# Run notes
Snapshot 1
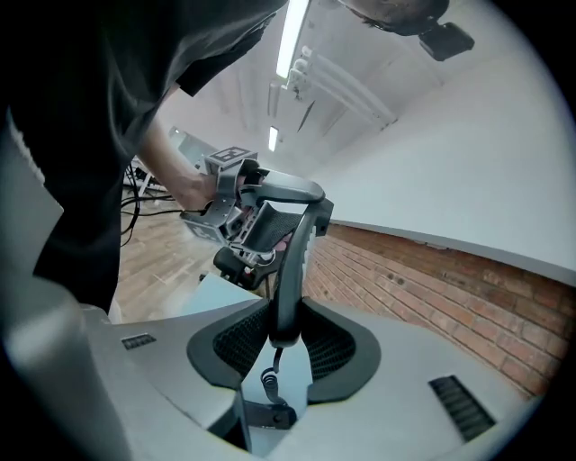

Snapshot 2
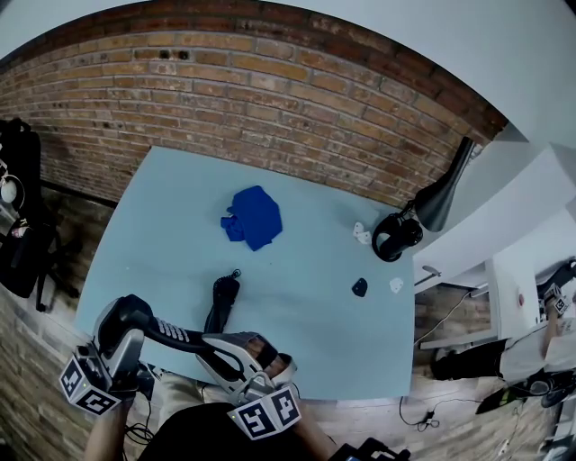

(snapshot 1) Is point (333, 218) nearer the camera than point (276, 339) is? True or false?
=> False
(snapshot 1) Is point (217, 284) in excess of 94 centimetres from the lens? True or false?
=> False
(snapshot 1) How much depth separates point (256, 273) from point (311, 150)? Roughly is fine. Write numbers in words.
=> One hundred nineteen centimetres
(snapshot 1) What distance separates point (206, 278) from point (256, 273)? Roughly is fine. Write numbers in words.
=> Ninety-six centimetres
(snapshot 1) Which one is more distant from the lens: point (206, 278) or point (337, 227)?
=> Point (337, 227)
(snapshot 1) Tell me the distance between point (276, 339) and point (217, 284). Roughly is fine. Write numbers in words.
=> Fifty-five centimetres
